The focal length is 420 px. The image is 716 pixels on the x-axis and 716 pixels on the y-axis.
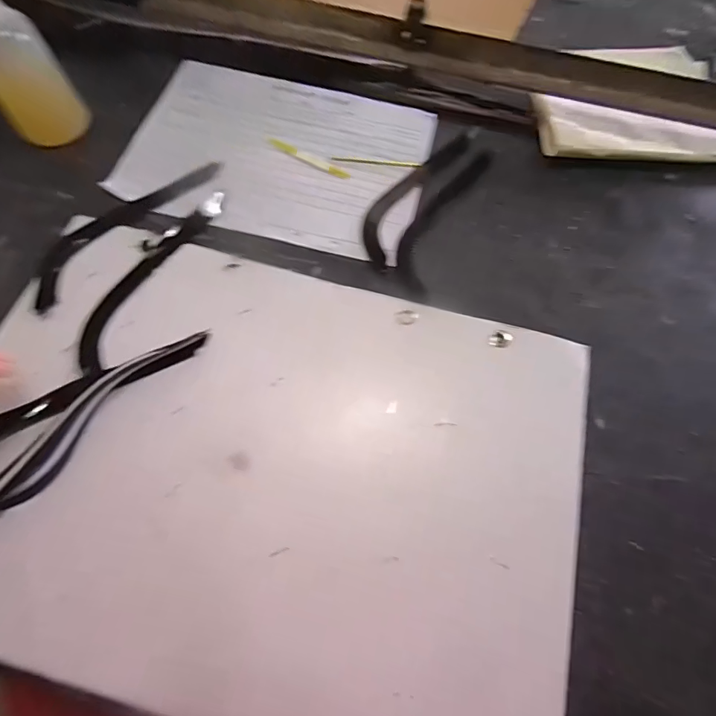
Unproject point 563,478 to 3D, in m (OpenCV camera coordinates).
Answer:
(0.150, 0.087, 0.306)

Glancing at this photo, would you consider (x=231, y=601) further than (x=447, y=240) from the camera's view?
No

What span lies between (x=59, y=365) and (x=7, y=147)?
0.789 feet

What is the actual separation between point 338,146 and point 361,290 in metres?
0.177

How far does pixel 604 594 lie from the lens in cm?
28.2

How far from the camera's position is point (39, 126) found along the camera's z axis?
15.55 inches

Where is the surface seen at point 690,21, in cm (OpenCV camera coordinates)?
(45.0, -45.6, 57.0)

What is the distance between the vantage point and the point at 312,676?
301 mm

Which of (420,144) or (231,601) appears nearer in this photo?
(231,601)

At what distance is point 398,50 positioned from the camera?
1.452 ft

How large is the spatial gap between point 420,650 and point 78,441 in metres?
0.289

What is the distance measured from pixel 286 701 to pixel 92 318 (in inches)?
12.71

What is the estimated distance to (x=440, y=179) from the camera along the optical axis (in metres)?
0.427

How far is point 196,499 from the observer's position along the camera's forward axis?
1.002 ft

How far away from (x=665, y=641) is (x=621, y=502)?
8.6 cm

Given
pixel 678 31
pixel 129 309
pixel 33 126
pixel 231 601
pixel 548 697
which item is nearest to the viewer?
pixel 548 697

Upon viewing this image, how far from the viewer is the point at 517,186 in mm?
428

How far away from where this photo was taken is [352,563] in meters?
0.333

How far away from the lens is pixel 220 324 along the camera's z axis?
0.347 m

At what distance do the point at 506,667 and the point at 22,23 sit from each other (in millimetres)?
624

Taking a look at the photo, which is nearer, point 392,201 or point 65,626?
point 65,626

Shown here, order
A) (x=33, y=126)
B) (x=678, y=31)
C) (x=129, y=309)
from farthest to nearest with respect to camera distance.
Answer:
(x=678, y=31) > (x=33, y=126) > (x=129, y=309)

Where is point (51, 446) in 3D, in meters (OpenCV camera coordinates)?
(-0.213, 0.061, 0.293)
